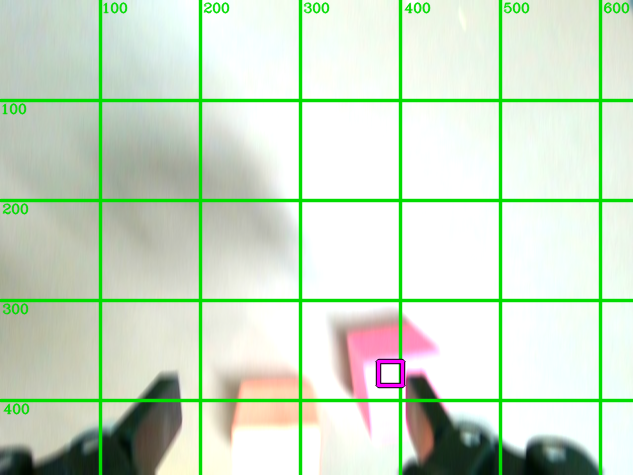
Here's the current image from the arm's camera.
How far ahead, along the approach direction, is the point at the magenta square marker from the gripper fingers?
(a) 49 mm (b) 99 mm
b
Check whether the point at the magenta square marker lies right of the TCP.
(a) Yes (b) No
a
